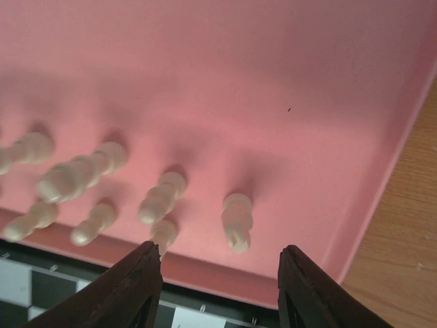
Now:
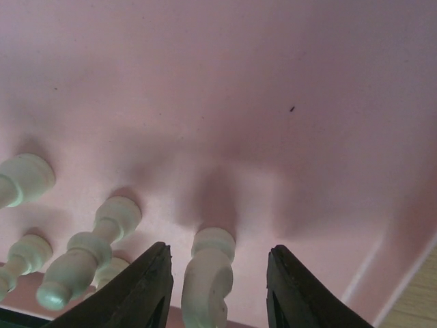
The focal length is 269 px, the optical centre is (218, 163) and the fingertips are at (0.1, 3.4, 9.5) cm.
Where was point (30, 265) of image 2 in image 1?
[104, 225]
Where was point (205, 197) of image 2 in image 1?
[232, 171]
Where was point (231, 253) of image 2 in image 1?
[249, 211]
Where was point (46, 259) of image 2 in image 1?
[112, 221]
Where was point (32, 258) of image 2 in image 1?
[106, 218]
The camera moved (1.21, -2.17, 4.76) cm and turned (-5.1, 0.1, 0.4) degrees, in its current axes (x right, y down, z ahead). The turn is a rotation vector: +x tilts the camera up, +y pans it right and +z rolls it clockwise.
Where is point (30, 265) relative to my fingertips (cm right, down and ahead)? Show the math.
Same point in image 1: (104, 225)
Lens distortion: small
Corrected for the turn = (104, 225) rotated by (5.1, -0.1, -0.4) degrees = (106, 201)
Parallax in x = 106 - 30 = 76 px
Pixels from centre = 106 - 218 = -112 px
Depth = (focal length * move right - pixels from centre * move ahead) / parallax = (269 * 1.21 - (-112) * 4.76) / 76 = (325.49 - (-533.12)) / 76 = 858.61 / 76 = 11.3 cm
Right of the camera ≈ -8.1 cm
Down from the camera ≈ 4.3 cm
From the fingertips = (right, down, depth) - fingertips = (-8.1, 4.3, 11.3) - (0.1, 3.4, 9.5) = (-8.2, 0.9, 1.8) cm
Between the fingers? no
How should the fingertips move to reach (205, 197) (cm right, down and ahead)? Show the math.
Same point in image 1: (232, 171)
Lens distortion: small
Corrected for the turn = (232, 171) rotated by (5.1, -0.1, -0.4) degrees = (232, 147)
Parallax in y = 147 - 197 = -50 px
Pixels from centre = 147 - 163 = -16 px
Depth = (focal length * move down - pixels from centre * move ahead) / parallax = (269 * (-2.17) - (-16) * 4.76) / (-50) = (-583.73 - (-76.16)) / (-50) = -507.57 / (-50) = 10.2 cm
Right of the camera = (x - centre x) * depth / focal length = (205 - 218) * 10.2 / 269 = -0.5 cm
Down from the camera = (y - centre y) * depth / focal length = (197 - 163) * 10.2 / 269 = 1.3 cm
From the fingertips = (right, down, depth) - fingertips = (-0.5, 1.3, 10.2) - (0.1, 3.4, 9.5) = (-0.6, -2.1, 0.7) cm
Between the fingers? no
